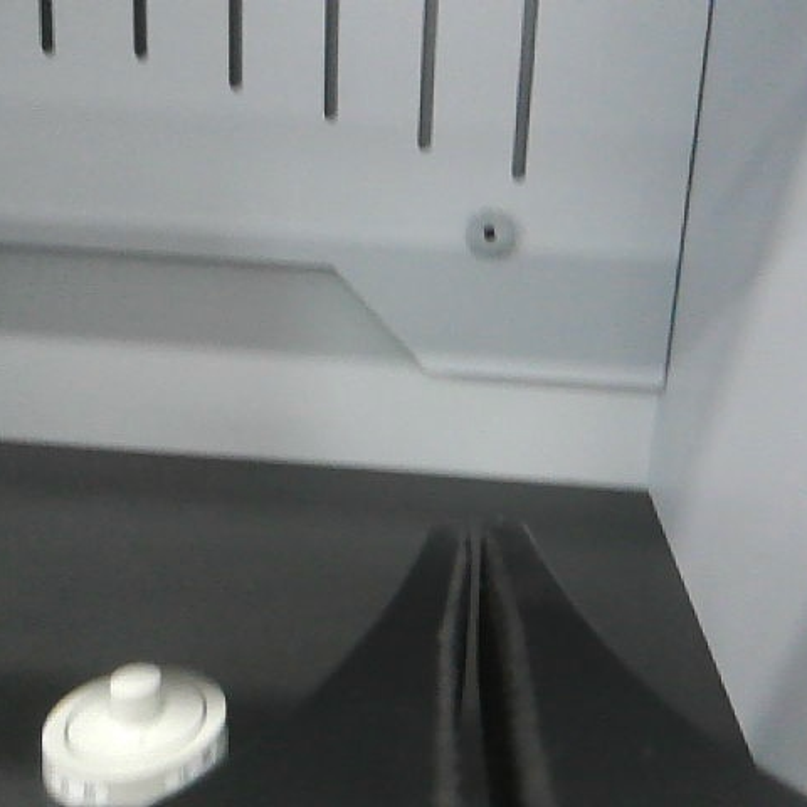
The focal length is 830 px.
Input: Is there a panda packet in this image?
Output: no
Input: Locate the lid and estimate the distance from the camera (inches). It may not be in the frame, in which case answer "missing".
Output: [133, 733], 15.3 inches
